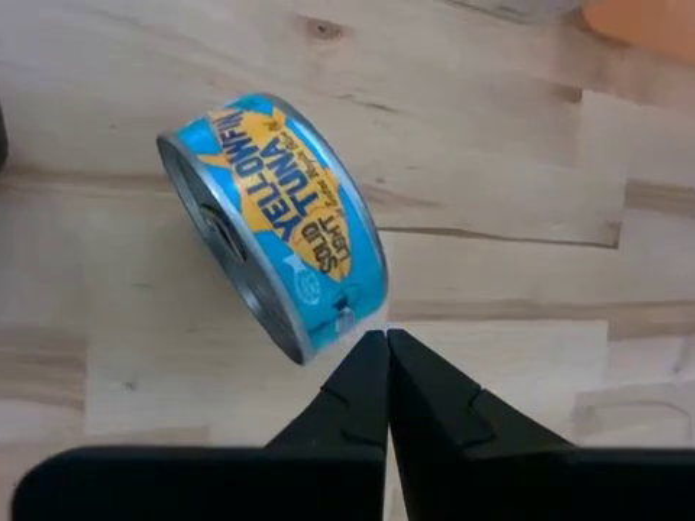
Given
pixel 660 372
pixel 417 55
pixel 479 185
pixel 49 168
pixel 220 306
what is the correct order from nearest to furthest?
1. pixel 49 168
2. pixel 220 306
3. pixel 417 55
4. pixel 479 185
5. pixel 660 372

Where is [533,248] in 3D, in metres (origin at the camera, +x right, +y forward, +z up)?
(0.103, 0.259, 0.007)

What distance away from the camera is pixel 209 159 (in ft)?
0.392

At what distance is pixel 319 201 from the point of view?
0.121 m

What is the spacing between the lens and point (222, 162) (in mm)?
119

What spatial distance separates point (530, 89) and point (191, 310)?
0.203m

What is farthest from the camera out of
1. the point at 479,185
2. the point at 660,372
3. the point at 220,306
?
the point at 660,372

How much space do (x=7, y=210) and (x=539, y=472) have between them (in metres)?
0.188

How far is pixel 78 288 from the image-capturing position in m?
0.175

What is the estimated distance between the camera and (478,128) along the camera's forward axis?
237 millimetres

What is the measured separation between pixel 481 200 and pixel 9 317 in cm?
21.2

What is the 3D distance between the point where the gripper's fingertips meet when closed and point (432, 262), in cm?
13.1

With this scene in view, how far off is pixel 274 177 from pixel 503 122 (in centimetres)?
16.6

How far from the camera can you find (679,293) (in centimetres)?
31.4

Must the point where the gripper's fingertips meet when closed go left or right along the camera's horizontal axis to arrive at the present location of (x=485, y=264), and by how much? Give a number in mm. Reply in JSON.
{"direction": "right", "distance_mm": 63}

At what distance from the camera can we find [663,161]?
0.294 metres

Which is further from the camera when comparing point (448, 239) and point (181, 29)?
point (448, 239)

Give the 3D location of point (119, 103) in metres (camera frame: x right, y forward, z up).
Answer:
(-0.085, 0.174, 0.059)

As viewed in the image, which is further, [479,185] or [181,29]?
[479,185]

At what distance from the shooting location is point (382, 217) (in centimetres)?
22.1

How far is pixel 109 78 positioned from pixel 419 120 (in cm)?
13.3

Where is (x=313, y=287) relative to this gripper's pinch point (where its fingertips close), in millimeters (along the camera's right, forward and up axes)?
(-18, 14, 13)

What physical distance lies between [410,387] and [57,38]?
174 mm

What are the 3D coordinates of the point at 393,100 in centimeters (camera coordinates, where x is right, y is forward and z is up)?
(2.1, 21.8, 7.4)

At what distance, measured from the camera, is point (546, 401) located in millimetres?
275

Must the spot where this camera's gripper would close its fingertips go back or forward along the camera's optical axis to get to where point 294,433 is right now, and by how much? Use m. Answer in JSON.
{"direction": "back", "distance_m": 0.049}

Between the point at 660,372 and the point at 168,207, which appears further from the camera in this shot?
the point at 660,372
